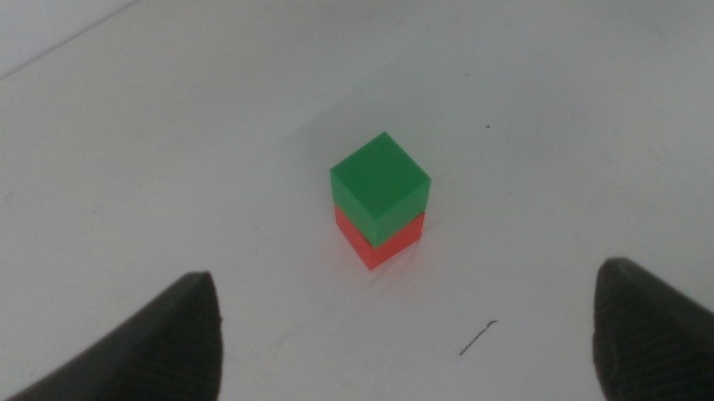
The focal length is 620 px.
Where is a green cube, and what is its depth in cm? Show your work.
Pixel: (381, 184)
Edge pixels: (353, 153), (407, 223)
Span in the image = √((407 - 353)² + (223 - 153)²) = 88 px
True span ≈ 6.4 cm
Depth = focal length · true span / span in the image = 620 · 6.4 / 88 = 45.1 cm
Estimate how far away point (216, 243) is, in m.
0.509
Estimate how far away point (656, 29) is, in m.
0.625
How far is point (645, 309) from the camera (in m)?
0.097
